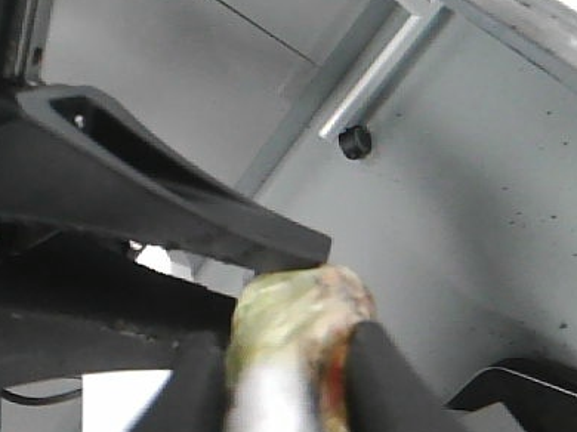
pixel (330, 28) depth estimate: 1228 millimeters.
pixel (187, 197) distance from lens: 148 millimeters.
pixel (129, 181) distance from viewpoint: 138 millimeters.
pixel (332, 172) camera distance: 1379 millimeters.
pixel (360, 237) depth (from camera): 1310 millimeters.
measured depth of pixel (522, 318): 1087 millimeters.
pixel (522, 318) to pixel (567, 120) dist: 311 millimeters.
